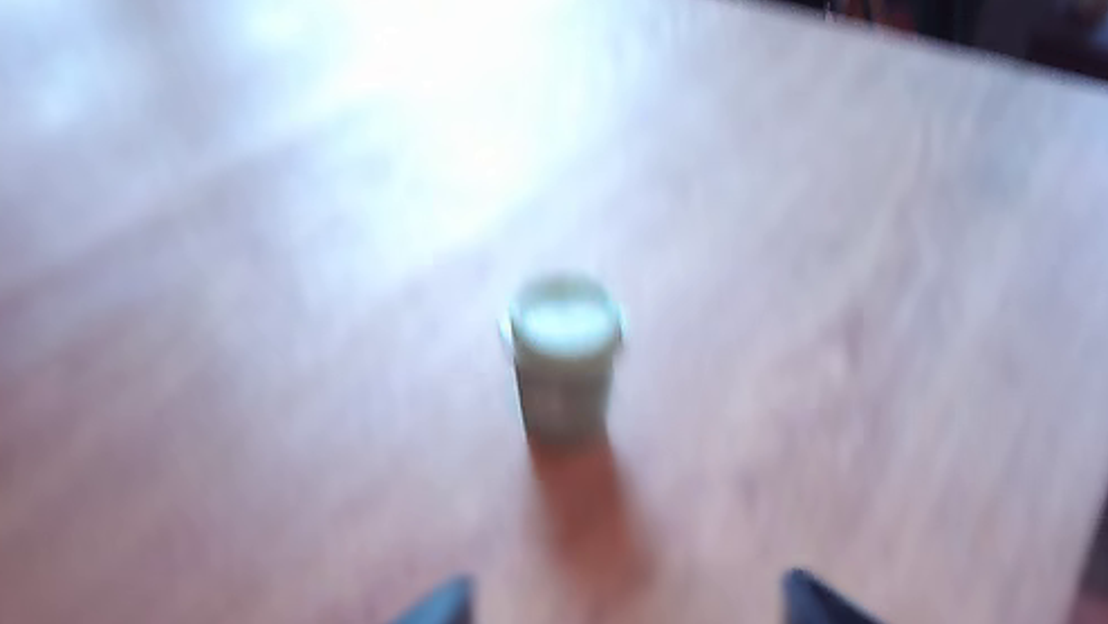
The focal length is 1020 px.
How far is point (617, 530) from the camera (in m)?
0.28
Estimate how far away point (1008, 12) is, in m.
1.56
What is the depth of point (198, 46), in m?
0.58
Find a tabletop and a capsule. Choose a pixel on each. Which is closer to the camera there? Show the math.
Tabletop: pixel (198, 283), depth ≈ 38.2 cm
Capsule: pixel (566, 358), depth ≈ 28.4 cm
Compare the depths: 28.4 < 38.2
Closer to the camera: capsule
